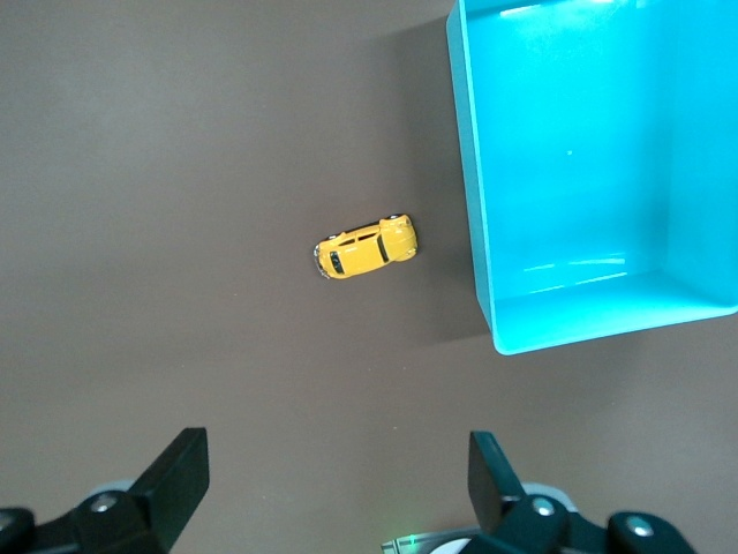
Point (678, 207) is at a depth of 46.9 centimetres.
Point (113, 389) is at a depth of 54.3 centimetres.
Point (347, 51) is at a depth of 42.1 centimetres.
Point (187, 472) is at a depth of 13.4 centimetres.
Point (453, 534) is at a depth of 65.2 centimetres.
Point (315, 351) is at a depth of 53.5 centimetres.
